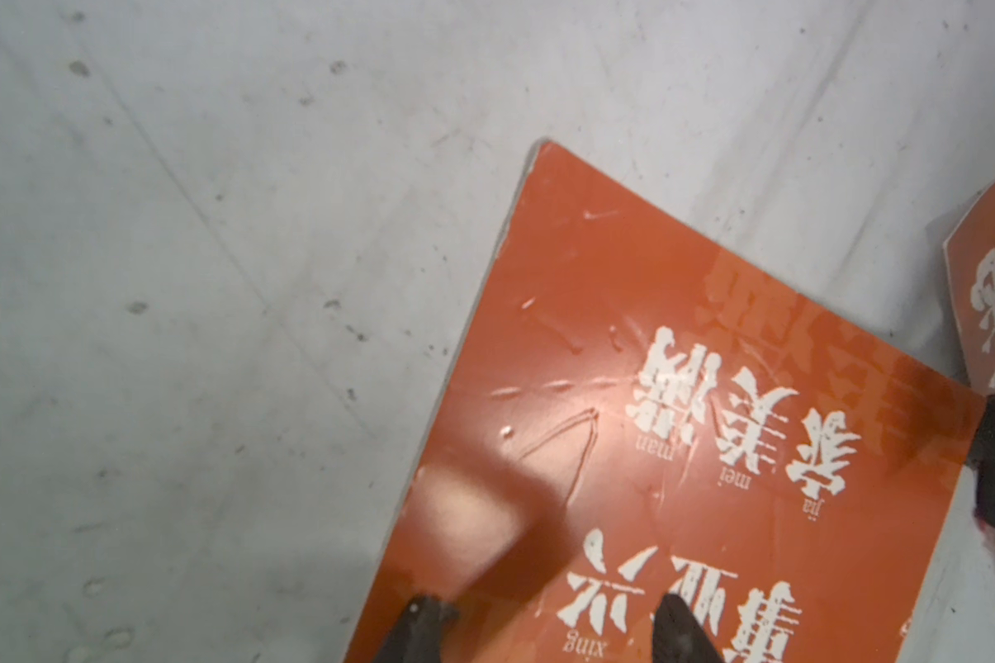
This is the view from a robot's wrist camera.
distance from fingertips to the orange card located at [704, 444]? I'd put it at 5.0 cm.
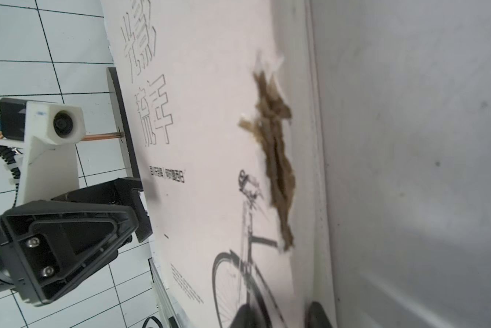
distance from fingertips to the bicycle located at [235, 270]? I'd put it at 3.3 cm.
